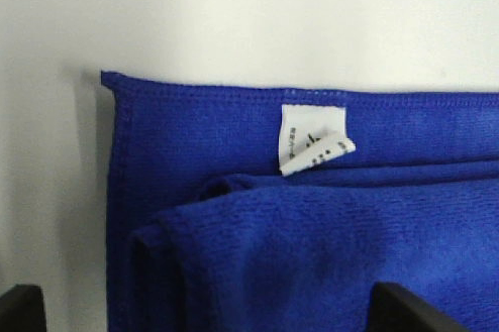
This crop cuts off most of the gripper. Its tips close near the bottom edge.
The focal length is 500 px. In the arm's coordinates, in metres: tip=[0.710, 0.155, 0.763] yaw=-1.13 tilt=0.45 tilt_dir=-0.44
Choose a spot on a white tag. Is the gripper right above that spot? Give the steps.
White tag: at (308, 138)
Spot straight below the gripper: (161, 280)
Offset right in the picture ~ 0.053 m
Offset up in the picture ~ 0.046 m
Picture right, in the arm's axes = (cos(yaw), sin(yaw)) = (cos(-1.13), sin(-1.13)) = (0.427, -0.904)
Picture up, in the arm's axes = (-sin(yaw), cos(yaw)) = (0.904, 0.427)
Move = offset right * picture right + offset up * picture up = 0.053 * (0.427, -0.904) + 0.046 * (0.904, 0.427) = (0.064, -0.028) m
New position = tip + move = (0.710, 0.155) + (0.064, -0.028) = (0.774, 0.127) m
Distance to move = sqrt(0.064**2 + (-0.028)**2) = 0.070 m
Lined up (within 0.02 m)? 0.070 >= 0.02, so no
